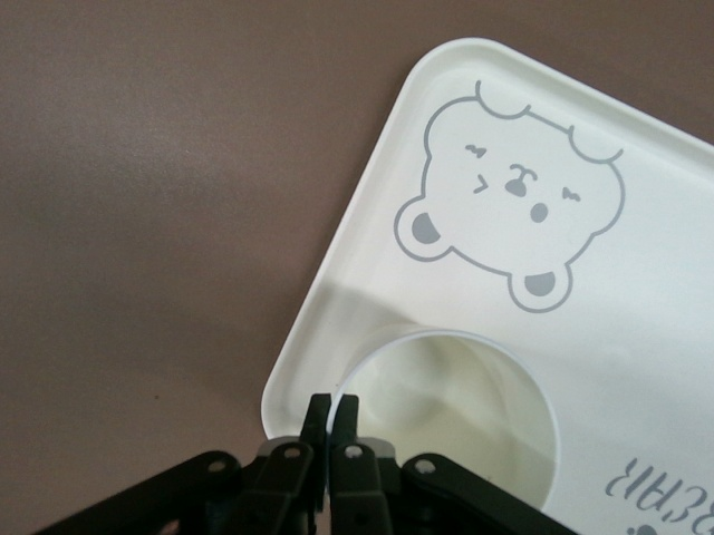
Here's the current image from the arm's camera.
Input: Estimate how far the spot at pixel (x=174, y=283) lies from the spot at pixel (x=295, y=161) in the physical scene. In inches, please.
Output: approx 3.4 inches
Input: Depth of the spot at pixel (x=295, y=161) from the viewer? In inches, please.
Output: I'd say 8.4 inches.
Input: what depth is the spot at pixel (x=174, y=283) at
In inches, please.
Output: Roughly 8.6 inches from the viewpoint.
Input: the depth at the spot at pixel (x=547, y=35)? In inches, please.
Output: That's 8.2 inches.
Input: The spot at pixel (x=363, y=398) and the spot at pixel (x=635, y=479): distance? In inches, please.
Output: 5.8 inches or so.
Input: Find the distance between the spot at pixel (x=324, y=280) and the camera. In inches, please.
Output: Approximately 8.2 inches.
